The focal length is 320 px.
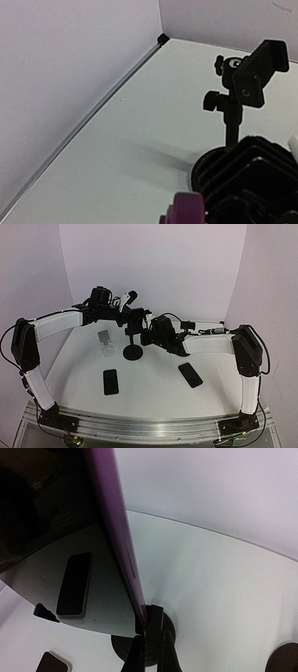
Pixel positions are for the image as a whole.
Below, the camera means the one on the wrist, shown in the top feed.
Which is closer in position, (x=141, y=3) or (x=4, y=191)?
(x=4, y=191)

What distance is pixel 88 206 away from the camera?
1.465 feet

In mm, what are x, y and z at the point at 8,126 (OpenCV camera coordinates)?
(-223, 18, 470)

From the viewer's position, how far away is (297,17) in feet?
1.990

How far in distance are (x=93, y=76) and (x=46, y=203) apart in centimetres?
27.4

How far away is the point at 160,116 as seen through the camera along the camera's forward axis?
0.566 metres

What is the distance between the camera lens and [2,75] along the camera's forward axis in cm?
44.0

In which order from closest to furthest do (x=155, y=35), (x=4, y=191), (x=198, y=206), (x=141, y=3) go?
(x=198, y=206)
(x=4, y=191)
(x=141, y=3)
(x=155, y=35)

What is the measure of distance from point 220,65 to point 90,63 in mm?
345

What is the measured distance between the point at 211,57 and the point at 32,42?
387mm

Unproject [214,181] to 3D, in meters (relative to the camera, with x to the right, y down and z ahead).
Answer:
(0.019, 0.020, 0.088)

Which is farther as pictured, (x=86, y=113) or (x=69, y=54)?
(x=86, y=113)

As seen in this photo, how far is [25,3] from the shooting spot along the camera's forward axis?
444 mm

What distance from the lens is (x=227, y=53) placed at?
695 mm

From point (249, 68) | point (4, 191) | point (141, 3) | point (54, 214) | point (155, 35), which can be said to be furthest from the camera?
point (155, 35)

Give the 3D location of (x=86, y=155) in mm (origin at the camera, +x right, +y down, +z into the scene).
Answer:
(-106, 71, 525)

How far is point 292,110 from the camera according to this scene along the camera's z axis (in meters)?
0.524

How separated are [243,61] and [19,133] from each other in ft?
1.230

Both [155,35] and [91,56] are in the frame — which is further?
[155,35]

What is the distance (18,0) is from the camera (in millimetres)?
431

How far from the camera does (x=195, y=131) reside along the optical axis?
1.718 feet

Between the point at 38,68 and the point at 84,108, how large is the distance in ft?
0.496

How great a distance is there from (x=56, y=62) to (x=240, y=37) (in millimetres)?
426
